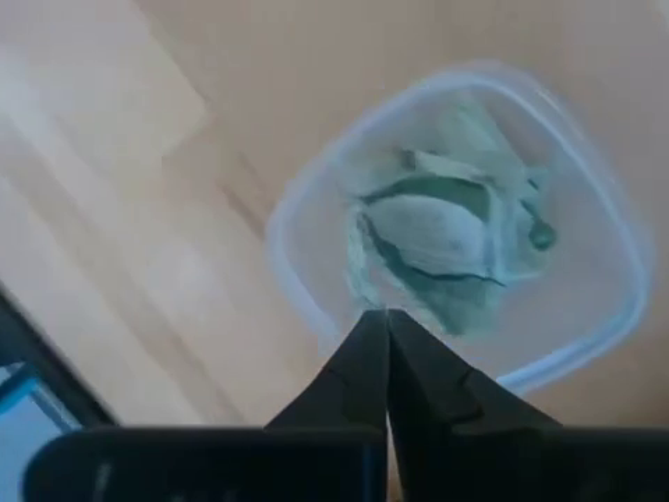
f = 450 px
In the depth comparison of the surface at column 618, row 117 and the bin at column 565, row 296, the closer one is the surface at column 618, row 117.
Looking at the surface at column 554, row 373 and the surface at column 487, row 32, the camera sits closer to the surface at column 487, row 32.
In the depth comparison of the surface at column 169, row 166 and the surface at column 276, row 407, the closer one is the surface at column 169, row 166.
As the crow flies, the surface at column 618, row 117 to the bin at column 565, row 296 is 6.4 cm.
